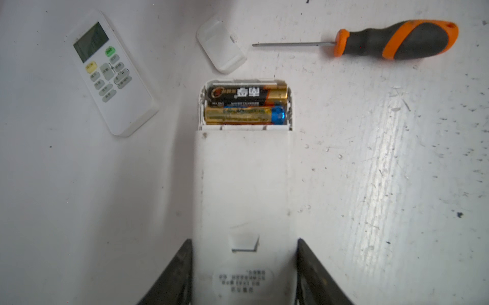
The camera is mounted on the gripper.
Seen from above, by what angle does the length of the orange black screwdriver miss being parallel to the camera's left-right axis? 7 degrees
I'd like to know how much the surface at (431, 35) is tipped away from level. 20 degrees
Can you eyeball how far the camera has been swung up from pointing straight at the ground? 10 degrees
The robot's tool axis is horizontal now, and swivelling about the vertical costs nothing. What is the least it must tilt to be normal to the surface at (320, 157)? 90 degrees
